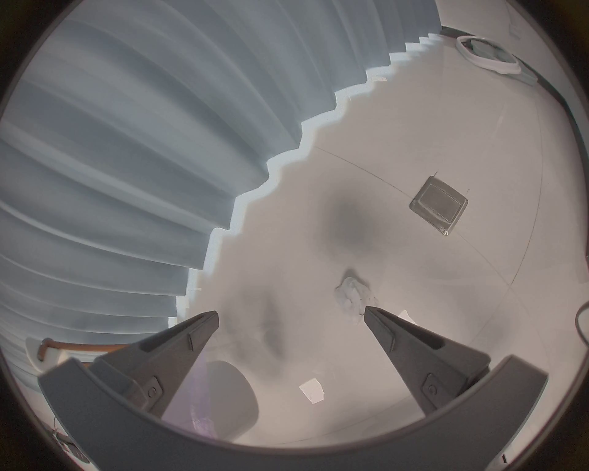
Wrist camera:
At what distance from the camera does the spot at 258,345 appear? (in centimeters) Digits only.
42.9

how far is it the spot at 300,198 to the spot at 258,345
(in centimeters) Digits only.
48.3

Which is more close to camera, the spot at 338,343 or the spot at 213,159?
spot at 338,343

